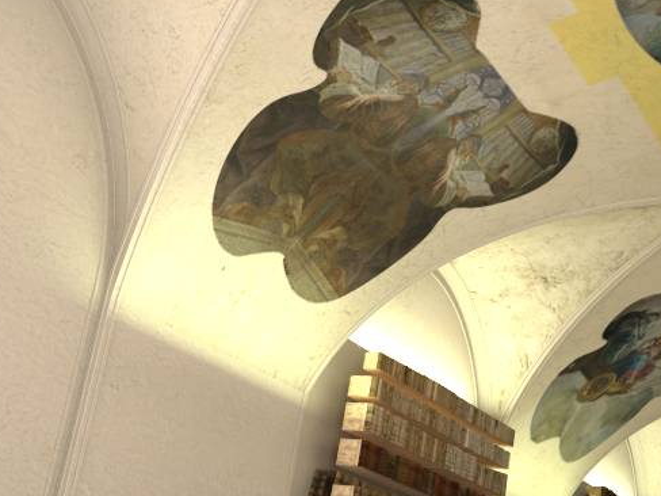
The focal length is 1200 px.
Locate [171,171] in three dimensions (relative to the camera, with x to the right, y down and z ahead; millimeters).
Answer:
(-1312, -635, 10208)

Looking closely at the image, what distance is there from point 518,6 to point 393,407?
16.3ft

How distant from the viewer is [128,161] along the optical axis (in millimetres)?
10347

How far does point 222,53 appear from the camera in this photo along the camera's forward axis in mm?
9701

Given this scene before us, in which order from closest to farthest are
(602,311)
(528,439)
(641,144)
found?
(641,144) → (602,311) → (528,439)

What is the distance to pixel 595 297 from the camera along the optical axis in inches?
606

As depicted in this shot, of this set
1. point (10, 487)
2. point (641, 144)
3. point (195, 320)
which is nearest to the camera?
point (10, 487)

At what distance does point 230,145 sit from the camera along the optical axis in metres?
10.4

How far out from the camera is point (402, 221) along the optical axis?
12380mm

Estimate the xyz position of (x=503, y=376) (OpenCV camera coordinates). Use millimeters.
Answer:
(2383, 1769, 16422)

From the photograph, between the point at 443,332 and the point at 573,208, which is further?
the point at 443,332

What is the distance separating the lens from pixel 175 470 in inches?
430

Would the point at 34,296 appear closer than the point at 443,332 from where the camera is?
Yes

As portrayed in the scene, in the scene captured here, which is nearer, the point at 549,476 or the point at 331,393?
the point at 331,393

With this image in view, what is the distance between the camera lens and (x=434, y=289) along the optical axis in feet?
51.1

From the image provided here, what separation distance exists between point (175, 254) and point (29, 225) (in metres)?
1.45

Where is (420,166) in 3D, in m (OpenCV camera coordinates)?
(0.89, -0.81, 11.83)

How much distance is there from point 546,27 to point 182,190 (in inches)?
137

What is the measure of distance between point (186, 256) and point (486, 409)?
280 inches

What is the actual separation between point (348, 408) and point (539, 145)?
11.4 ft

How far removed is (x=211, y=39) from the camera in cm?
964

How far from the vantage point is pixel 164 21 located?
9.78m

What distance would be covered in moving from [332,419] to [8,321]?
483 centimetres
